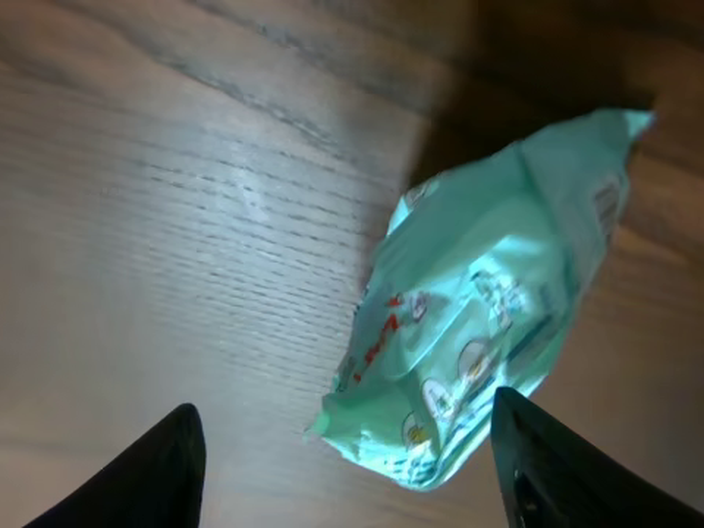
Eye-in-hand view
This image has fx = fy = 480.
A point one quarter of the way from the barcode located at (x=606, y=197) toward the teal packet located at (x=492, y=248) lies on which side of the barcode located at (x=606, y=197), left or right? Left.
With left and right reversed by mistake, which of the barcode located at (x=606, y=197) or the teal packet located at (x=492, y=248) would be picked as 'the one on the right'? The teal packet.
